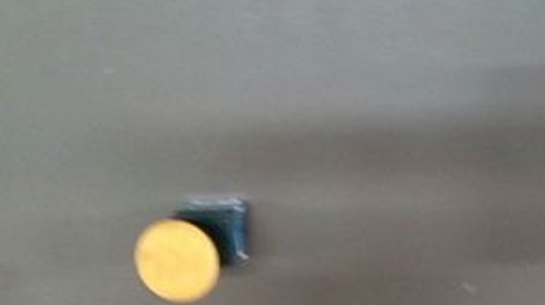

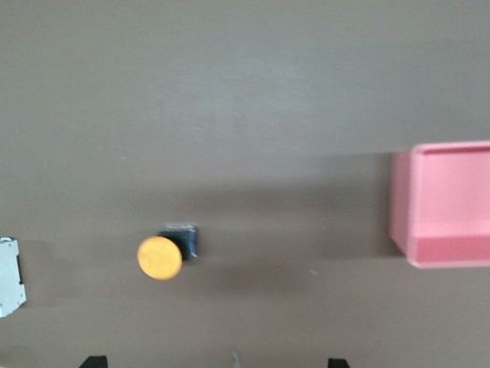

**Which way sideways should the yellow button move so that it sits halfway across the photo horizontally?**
right

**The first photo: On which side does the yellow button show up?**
left

